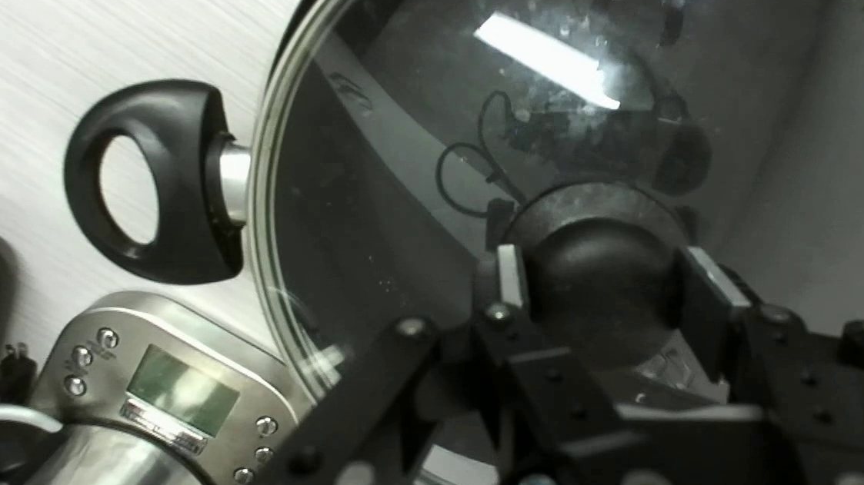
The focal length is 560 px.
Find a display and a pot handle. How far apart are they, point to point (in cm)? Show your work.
Display: pixel (169, 384), depth ≈ 34.7 cm
Pot handle: pixel (165, 113), depth ≈ 20.5 cm
Difference in the image plane ≈ 16.1 cm
Depth difference = 34.7 - 20.5 = 14.2 cm
Distance = √(difference in the image plane² + depth difference²) = √(16.1² + 14.2²) = 21.5 cm
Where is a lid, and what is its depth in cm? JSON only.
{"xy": [716, 73], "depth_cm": 18.6}
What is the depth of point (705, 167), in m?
0.20
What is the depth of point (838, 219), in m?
0.20
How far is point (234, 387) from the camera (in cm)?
34.5
